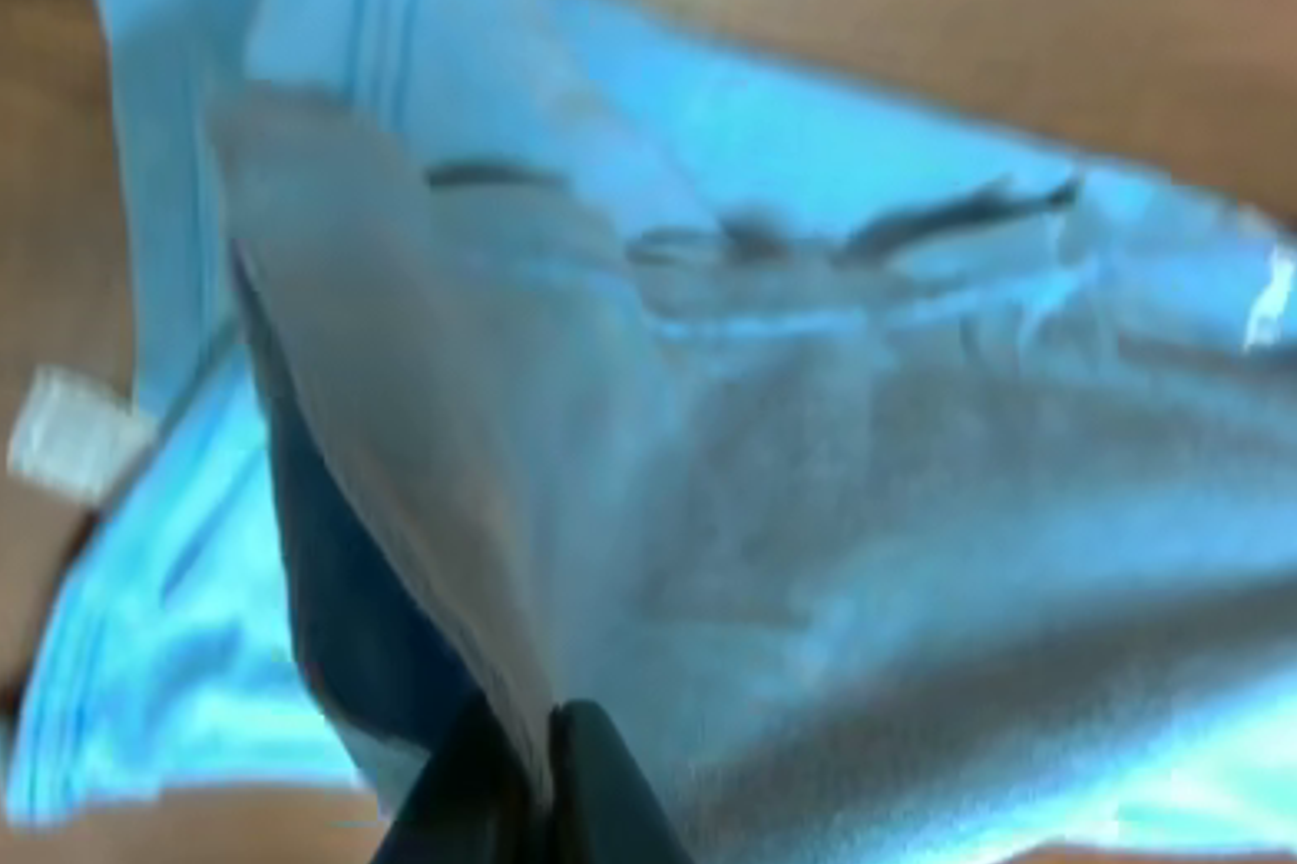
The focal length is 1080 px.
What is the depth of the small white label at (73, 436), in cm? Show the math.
Real size ~ 2.5 cm
Edge pixels: (22, 414), (134, 463)
Size in pixels = sqrt((134 - 22)**2 + (463 - 414)**2) = 122 px
Depth = focal length * real size / size in pixels = 1080 * 2.5 / 122 = 22.1 cm
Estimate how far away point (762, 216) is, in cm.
22.6
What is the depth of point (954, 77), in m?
0.221
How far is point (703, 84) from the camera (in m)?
0.212
